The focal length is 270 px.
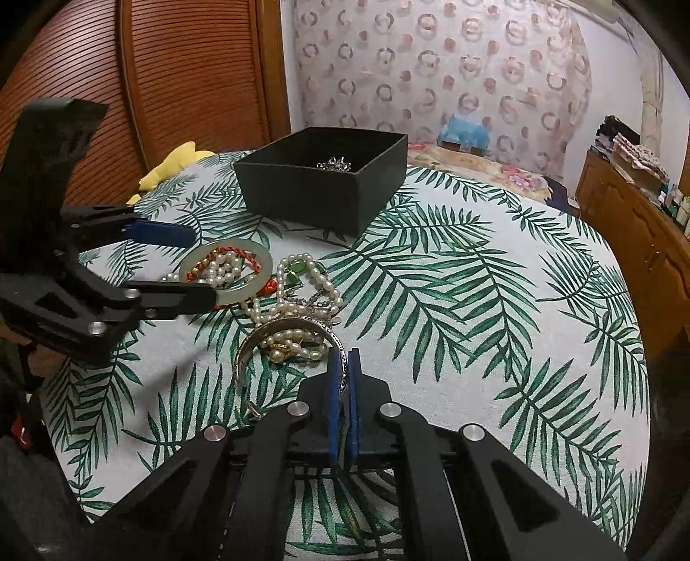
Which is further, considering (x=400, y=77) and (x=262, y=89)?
(x=400, y=77)

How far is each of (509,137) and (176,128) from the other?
2028mm

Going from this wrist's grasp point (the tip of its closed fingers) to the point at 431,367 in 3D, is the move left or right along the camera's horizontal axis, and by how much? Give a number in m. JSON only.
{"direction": "right", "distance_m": 0.046}

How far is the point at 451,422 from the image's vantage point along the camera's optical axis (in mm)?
112

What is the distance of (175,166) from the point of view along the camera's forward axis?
586 mm

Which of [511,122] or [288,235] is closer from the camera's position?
[288,235]

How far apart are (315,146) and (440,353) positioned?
10.85 inches

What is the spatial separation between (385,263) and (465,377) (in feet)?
0.324

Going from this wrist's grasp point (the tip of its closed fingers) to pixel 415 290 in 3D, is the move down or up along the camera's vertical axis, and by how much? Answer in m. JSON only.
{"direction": "up", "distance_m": 0.037}

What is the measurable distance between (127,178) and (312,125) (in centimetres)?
180.8

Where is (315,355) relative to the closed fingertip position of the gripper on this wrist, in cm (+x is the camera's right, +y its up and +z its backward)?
(-1.6, 0.2, -0.9)

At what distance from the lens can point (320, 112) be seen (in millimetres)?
1919

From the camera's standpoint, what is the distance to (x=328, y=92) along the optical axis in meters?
1.751

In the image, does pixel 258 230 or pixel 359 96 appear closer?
pixel 258 230

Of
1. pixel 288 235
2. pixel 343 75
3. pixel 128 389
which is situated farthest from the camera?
pixel 343 75

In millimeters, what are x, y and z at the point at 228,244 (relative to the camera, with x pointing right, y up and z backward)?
(-93, 37, -199)

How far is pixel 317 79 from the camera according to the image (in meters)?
1.687

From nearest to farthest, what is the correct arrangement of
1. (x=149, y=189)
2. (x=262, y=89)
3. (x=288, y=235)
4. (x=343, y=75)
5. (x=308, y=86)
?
(x=288, y=235), (x=149, y=189), (x=262, y=89), (x=343, y=75), (x=308, y=86)

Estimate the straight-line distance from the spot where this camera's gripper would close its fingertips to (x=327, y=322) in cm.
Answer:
3.5

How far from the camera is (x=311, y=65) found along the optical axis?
1.603 m

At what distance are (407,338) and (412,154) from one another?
1240 millimetres

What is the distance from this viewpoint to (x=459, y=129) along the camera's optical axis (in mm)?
1542

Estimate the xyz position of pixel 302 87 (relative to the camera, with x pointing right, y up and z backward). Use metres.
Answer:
(-0.351, 1.760, -1.786)

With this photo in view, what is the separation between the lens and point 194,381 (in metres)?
0.134

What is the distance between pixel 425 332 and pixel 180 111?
1171mm

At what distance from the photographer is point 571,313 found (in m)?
0.145

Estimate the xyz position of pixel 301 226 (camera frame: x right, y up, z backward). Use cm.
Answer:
(-3.7, 5.7, -22.9)
